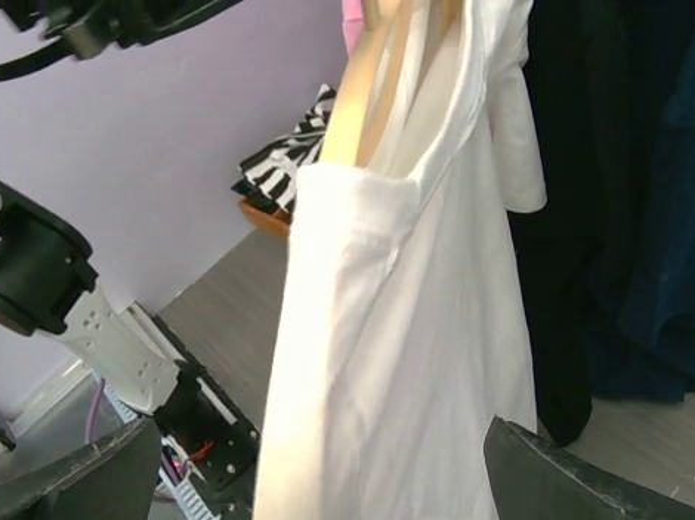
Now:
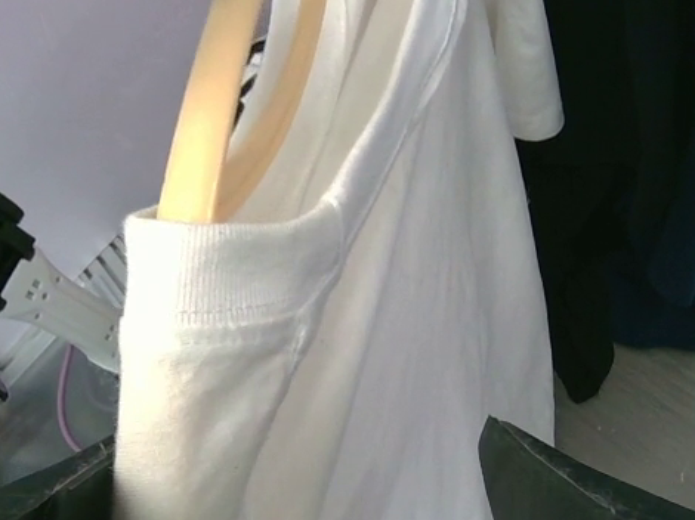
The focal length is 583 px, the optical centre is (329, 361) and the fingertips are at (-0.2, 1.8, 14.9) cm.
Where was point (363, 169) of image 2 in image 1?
[431, 166]
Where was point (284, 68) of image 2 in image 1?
[377, 106]
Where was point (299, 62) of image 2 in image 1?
[385, 105]
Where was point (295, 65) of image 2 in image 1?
[383, 106]
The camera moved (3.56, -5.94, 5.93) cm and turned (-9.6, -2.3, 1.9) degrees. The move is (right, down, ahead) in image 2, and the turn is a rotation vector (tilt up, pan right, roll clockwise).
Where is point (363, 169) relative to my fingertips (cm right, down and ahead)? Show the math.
Same point in image 1: (431, 166)
Lens distortion: small
With the camera's turn undone = (431, 166) rotated by (9.6, 2.3, -1.9) degrees = (455, 44)
Shift in y = 44 - 169 = -125 px
Pixels from centre = 44 - 361 = -317 px
Depth = (focal length * move down - pixels from centre * move ahead) / shift = (583 * (-5.94) - (-317) * 5.93) / (-125) = (-3463.02 - (-1879.81)) / (-125) = -1583.21 / (-125) = 12.7 cm
Right of the camera = (x - centre x) * depth / focal length = (363 - 329) * 12.7 / 583 = 0.7 cm
Down from the camera = (y - centre y) * depth / focal length = (169 - 361) * 12.7 / 583 = -4.2 cm
From the fingertips = (right, down, depth) - fingertips = (0.7, -4.2, 12.7) - (-0.2, 1.8, 14.9) = (0.9, -6.0, -2.2) cm
Would closing now pinch that exact spot? no
